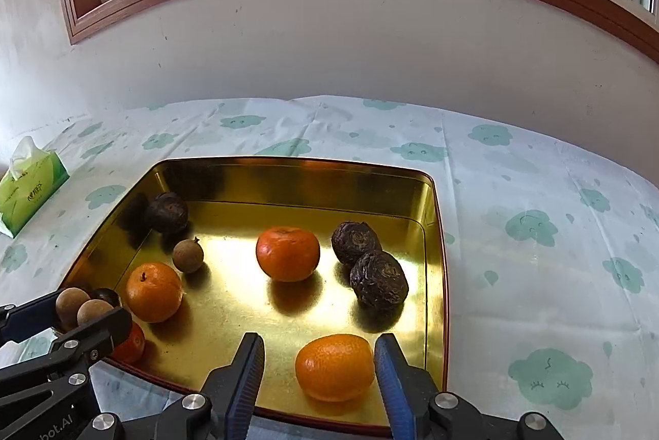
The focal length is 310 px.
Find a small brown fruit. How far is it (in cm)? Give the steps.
Location: (188, 256)
Endpoints: (184, 240), (192, 273)
Size in pixels = sqrt((192 - 184)^2 + (273 - 240)^2) = 34 px
Real size: about 2.5 cm
Depth = focal length * real size / size in pixels = 310 * 2.5 / 34 = 22.8 cm
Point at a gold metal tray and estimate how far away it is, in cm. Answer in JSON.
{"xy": [237, 196], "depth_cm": 26.9}
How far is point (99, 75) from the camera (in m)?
0.60
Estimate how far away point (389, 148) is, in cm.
33.1
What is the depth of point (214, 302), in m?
0.21
